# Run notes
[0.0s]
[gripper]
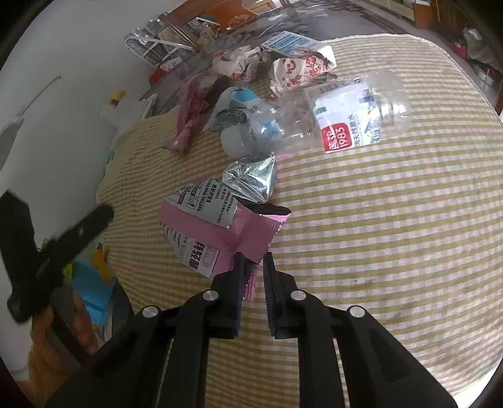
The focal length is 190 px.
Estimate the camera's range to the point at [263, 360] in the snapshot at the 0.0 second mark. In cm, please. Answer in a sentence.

It's roughly 14.1cm from the lens.

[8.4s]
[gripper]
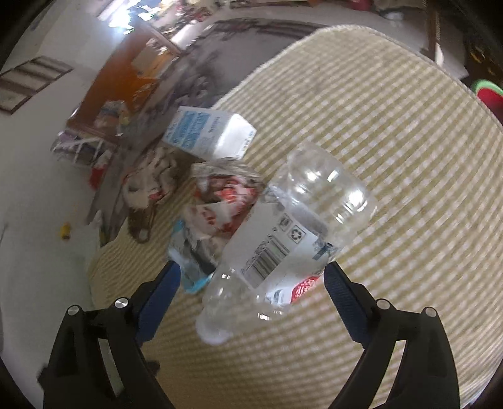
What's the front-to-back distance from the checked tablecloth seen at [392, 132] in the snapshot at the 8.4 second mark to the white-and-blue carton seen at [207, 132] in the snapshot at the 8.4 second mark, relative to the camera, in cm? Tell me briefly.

Estimated 5.3cm.

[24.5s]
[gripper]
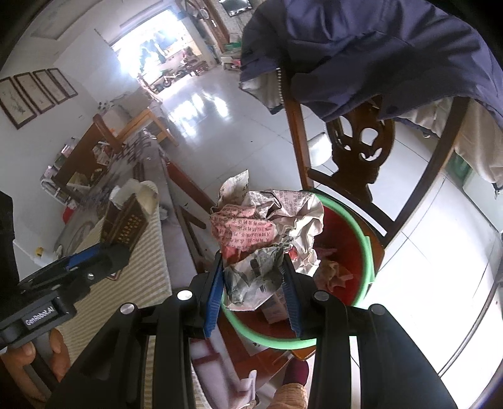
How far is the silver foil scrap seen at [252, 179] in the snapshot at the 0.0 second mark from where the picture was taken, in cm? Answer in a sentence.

It's 14.8cm away.

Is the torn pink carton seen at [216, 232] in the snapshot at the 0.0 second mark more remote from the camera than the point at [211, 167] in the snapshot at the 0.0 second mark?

no

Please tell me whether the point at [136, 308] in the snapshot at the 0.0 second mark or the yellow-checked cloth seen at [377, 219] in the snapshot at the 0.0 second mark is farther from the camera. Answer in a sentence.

The point at [136, 308] in the snapshot at the 0.0 second mark lies farther out.

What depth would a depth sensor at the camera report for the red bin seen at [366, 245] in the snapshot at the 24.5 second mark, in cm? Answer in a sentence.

I'd say 24.3cm.

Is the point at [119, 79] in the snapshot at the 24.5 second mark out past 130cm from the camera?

yes

